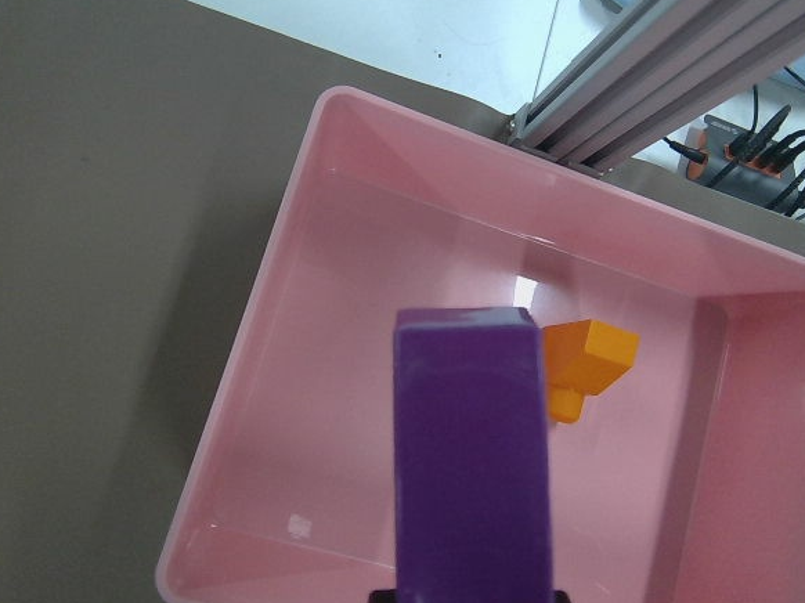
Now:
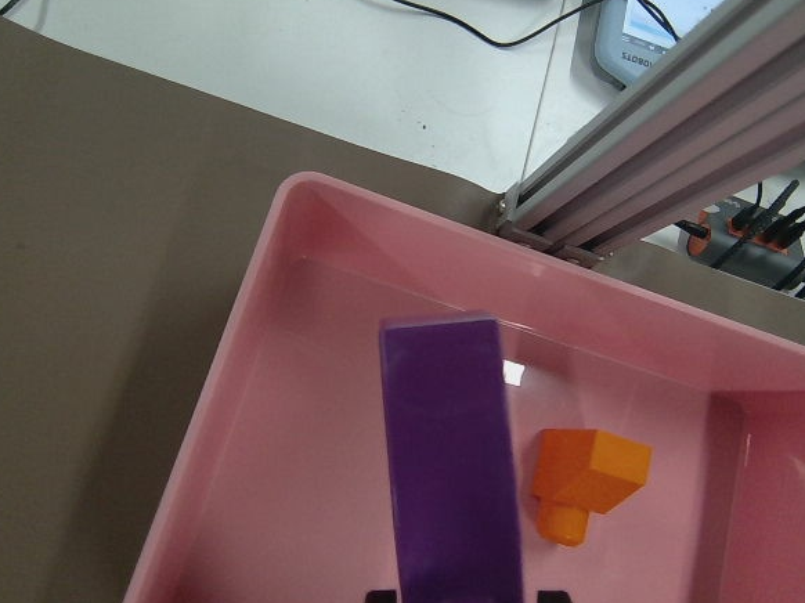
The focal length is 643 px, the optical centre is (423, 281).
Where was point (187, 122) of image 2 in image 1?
[227, 47]
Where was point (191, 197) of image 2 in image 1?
[233, 116]
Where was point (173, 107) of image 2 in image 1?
[214, 33]
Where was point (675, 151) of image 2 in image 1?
[666, 67]
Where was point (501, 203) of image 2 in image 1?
[511, 124]
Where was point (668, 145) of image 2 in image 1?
[660, 62]
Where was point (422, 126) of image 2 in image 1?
[438, 55]
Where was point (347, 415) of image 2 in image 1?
[375, 311]
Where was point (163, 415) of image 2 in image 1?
[216, 308]
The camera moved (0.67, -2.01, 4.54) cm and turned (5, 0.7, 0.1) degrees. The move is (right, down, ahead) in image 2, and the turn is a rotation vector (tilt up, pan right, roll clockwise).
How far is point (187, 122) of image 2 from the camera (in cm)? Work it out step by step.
Same point in image 1: (227, 47)
Lens distortion: small
Corrected for the turn = (227, 47) rotated by (-5, -0.7, -0.1) degrees = (223, 108)
Shift in x = 223 - 187 = 36 px
Pixels from centre = 223 - 423 = -200 px
Depth = (focal length × move right - pixels from centre × move ahead) / shift = (643 × 0.67 - (-200) × 4.54) / 36 = (430.81 - (-908)) / 36 = 1338.81 / 36 = 37.2 cm
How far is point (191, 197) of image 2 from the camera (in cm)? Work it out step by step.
Same point in image 1: (233, 116)
Lens distortion: small
Corrected for the turn = (233, 116) rotated by (-5, -0.7, -0.1) degrees = (228, 174)
Shift in x = 228 - 191 = 37 px
Pixels from centre = 228 - 423 = -195 px
Depth = (focal length × move right - pixels from centre × move ahead) / shift = (643 × 0.67 - (-195) × 4.54) / 37 = (430.81 - (-885.3)) / 37 = 1316.11 / 37 = 35.6 cm
